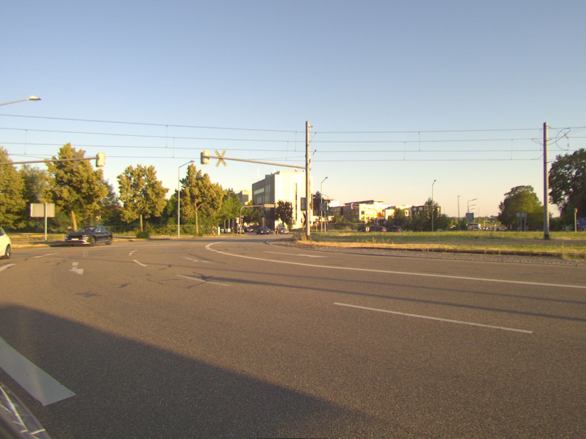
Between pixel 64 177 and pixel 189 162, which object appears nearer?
pixel 64 177

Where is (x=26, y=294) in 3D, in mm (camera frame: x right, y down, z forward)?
(-6032, 1646, 8353)

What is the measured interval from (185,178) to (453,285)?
5003 centimetres

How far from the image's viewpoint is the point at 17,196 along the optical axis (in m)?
37.1

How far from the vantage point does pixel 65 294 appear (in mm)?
8270

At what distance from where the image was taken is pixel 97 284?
379 inches

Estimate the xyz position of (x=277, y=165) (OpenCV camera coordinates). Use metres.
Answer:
(-1.14, -3.84, 26.46)

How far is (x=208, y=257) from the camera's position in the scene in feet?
55.3

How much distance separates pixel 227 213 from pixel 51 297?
2796 inches

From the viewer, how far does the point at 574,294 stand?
285 inches

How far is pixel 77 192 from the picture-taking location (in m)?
37.9

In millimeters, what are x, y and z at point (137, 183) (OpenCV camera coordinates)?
(-18725, -4232, 44336)

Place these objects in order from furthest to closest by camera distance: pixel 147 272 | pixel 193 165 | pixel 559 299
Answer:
pixel 193 165 > pixel 147 272 > pixel 559 299

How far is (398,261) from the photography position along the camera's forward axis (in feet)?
44.4

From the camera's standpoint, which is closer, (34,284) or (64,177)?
(34,284)

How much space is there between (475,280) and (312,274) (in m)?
4.27

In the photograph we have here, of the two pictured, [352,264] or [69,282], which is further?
[352,264]

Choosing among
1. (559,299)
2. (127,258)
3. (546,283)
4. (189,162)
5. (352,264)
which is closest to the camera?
(559,299)

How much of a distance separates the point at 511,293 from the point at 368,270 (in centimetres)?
429

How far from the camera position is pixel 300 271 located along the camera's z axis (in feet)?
37.3

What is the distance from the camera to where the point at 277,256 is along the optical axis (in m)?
16.5

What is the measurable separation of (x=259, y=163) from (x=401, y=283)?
1901 cm

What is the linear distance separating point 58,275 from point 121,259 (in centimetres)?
518
